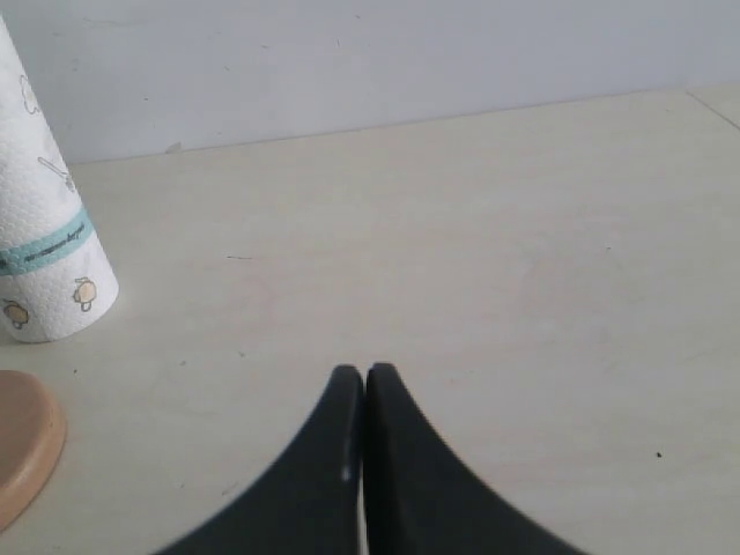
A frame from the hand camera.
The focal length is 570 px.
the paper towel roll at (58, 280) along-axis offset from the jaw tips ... 0.27 m
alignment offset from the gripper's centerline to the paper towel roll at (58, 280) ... 0.21 m left, then 0.08 m down
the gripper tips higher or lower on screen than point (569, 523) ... higher
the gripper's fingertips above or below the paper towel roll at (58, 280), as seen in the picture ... below
